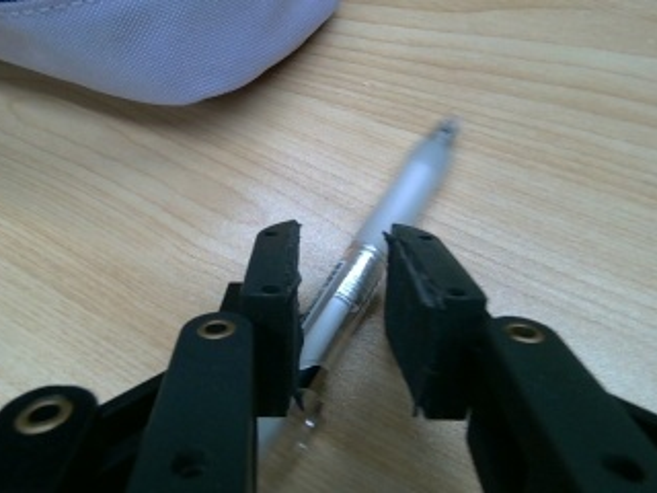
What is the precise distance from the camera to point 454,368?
73 millimetres

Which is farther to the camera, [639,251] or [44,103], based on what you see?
[44,103]

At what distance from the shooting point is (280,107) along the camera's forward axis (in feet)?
0.478

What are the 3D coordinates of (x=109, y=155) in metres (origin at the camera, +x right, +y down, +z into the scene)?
(-0.069, -0.029, 0.137)

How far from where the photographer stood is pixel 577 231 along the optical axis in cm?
12.3

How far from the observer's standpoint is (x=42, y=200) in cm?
12.8

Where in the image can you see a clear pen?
[387, 218]

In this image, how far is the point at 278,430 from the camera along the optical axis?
0.098 meters

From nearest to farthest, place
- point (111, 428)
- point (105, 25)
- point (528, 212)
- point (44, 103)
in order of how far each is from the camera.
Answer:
point (111, 428), point (105, 25), point (528, 212), point (44, 103)

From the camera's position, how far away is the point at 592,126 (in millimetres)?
141

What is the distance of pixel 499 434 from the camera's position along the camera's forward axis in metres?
0.064

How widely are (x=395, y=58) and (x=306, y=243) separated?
79 mm

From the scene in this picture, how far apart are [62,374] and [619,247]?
0.476 ft

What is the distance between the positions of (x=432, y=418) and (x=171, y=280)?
0.243 ft

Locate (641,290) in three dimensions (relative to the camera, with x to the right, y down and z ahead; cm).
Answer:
(7.8, 1.1, 11.5)

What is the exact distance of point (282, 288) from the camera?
0.072 meters

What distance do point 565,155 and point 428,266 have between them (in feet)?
0.275

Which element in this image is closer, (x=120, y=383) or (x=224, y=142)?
(x=120, y=383)
